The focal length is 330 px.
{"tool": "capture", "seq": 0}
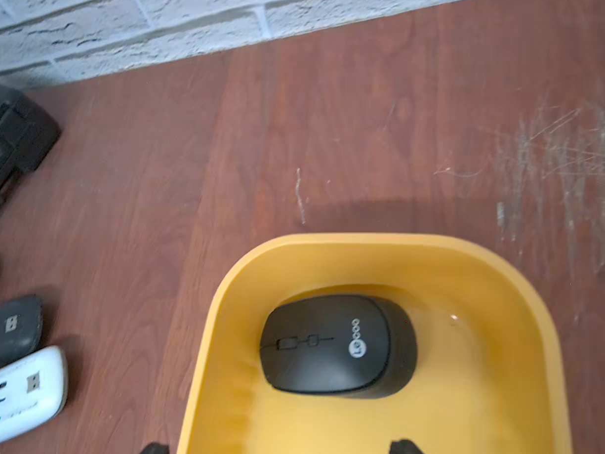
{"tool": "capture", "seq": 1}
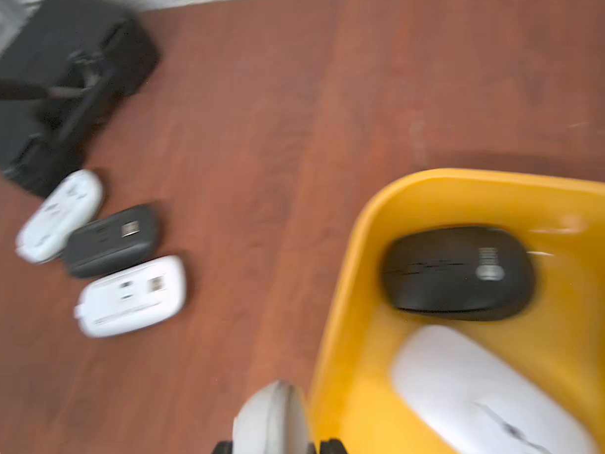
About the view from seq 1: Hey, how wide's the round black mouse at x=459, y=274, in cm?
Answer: 5.8
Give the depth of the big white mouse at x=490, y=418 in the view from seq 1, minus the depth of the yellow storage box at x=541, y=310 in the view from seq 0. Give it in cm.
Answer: 5.7
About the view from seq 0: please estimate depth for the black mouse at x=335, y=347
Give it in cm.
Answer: 19.3
